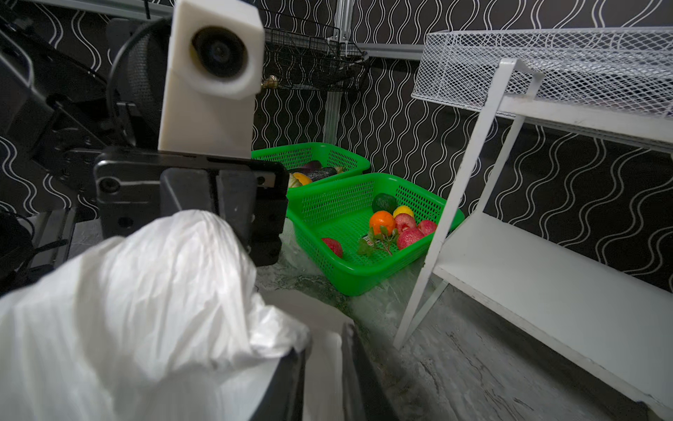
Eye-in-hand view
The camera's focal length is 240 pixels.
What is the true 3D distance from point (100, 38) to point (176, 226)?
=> ~61.5 cm
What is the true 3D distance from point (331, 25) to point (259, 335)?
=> ~86.2 cm
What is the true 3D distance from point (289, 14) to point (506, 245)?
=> ~71.3 cm
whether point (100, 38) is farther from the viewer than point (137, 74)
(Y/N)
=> Y
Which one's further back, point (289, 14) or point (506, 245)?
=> Point (289, 14)
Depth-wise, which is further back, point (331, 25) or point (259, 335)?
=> Point (331, 25)
